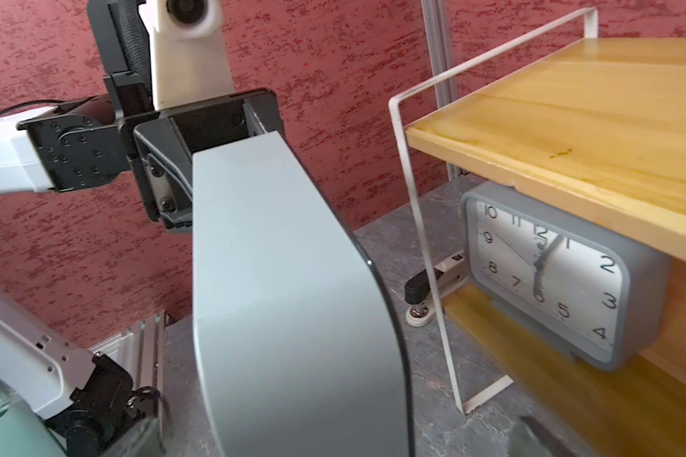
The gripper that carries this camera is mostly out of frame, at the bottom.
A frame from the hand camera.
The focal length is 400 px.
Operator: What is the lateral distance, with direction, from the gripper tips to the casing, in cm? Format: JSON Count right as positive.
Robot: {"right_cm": -0.7}
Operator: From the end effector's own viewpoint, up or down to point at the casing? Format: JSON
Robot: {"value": "up"}
